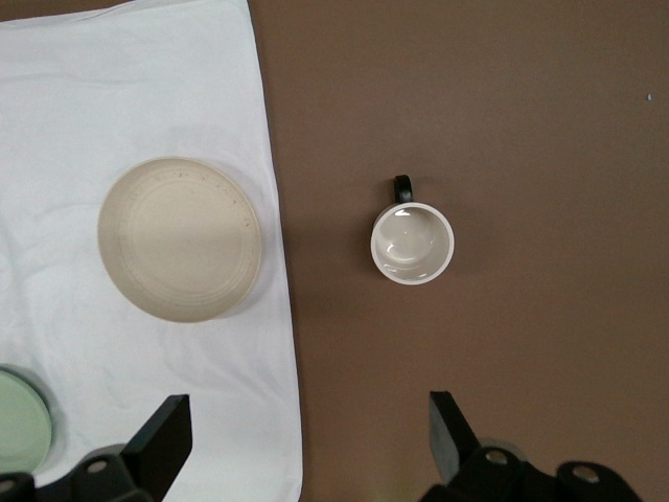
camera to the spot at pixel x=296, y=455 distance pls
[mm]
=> 613mm
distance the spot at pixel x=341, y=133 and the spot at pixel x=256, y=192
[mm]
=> 136mm
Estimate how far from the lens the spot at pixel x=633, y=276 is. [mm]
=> 534mm
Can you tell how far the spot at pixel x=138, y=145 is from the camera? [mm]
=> 537mm
